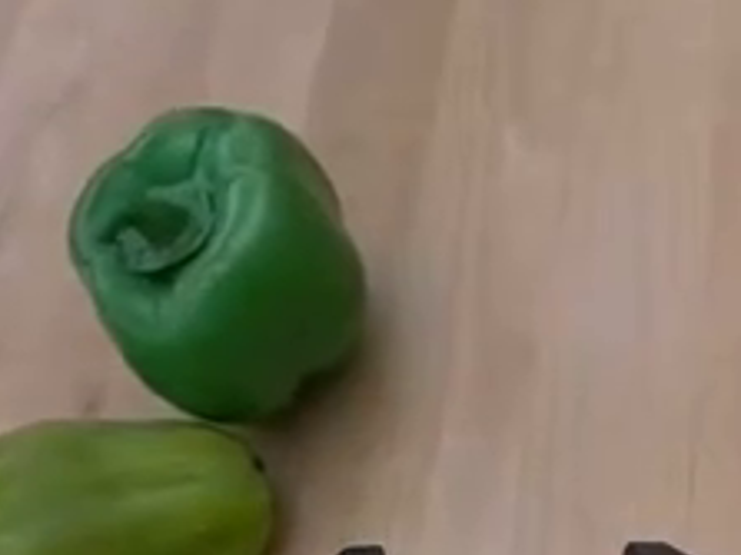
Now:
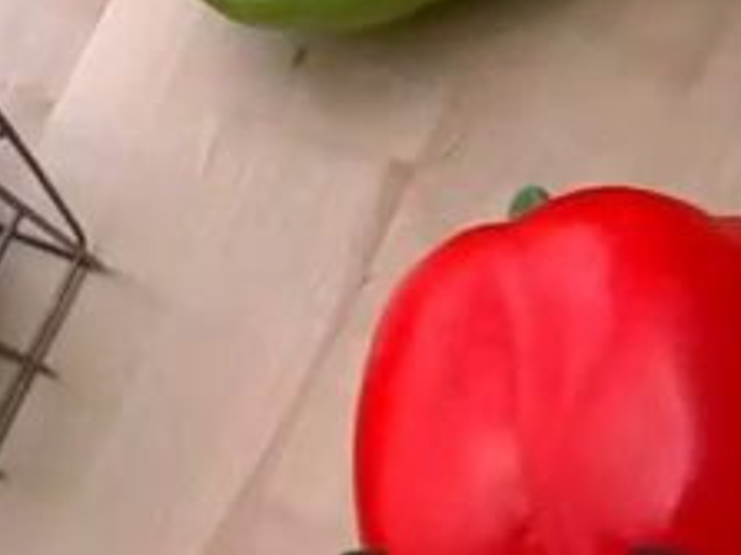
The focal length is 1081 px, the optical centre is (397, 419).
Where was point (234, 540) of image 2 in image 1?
out of view
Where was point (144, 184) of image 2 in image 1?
out of view
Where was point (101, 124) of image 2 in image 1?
out of view
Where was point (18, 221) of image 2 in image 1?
out of view
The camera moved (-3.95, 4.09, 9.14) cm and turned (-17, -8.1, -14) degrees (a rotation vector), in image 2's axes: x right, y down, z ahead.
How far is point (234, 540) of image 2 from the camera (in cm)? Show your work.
In image 1: out of view, so can't triangulate
Depth ~ 21.7 cm
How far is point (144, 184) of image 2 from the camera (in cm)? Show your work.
In image 1: out of view, so can't triangulate
Depth ~ 24.3 cm
